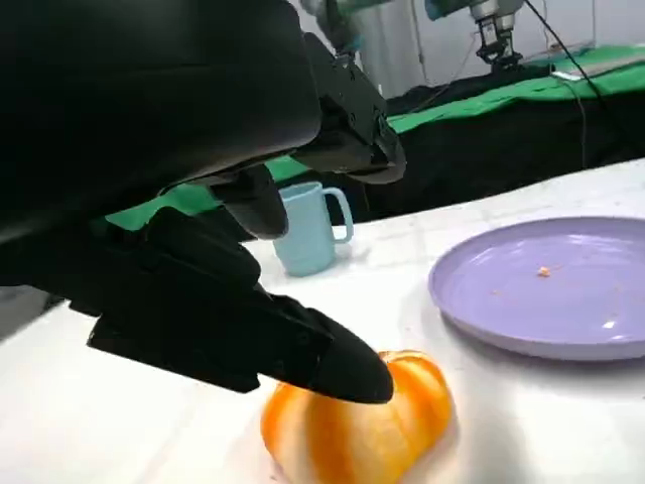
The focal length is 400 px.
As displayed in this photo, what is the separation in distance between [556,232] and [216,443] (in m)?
0.336

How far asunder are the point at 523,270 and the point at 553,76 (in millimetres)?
804

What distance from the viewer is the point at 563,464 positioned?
181 millimetres

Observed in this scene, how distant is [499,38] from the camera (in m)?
1.155

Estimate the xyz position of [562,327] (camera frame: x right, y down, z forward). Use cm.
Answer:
(15.8, 5.7, 26.5)

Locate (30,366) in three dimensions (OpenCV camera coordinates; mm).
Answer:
(-335, 139, 442)

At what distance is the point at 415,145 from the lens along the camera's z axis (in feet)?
2.773

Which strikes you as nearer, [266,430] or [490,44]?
[266,430]

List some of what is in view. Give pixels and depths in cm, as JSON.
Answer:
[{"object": "lilac plate", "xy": [484, 314], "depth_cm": 30.0}, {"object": "teal mug", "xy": [307, 235], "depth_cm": 45.6}]

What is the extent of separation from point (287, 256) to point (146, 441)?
0.802ft

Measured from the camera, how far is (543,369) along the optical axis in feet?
0.784

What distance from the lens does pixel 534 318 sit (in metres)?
0.282

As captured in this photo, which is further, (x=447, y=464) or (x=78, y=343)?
(x=78, y=343)

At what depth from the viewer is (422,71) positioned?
1664mm

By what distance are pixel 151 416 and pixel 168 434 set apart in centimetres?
3.3

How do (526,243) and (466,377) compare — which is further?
(526,243)

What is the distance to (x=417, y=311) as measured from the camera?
338 mm

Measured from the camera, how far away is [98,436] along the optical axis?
292mm
